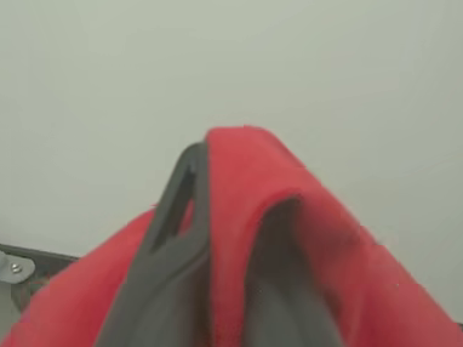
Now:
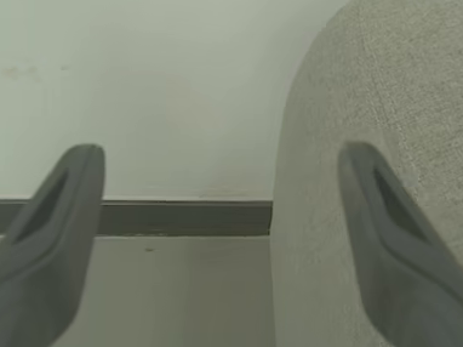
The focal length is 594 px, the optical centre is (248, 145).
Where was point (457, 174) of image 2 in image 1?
out of view
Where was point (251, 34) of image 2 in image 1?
out of view
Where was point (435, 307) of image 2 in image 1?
on the gripper
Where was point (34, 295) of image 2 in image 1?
on the gripper
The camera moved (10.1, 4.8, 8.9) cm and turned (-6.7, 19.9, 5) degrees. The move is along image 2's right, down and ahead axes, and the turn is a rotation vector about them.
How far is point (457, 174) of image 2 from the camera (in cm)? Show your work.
Same point in image 1: out of view, so can't triangulate
Depth by eye ≈ 23.1 cm
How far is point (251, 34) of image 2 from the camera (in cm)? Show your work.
Same point in image 1: out of view, so can't triangulate
Depth by eye ≈ 49.5 cm
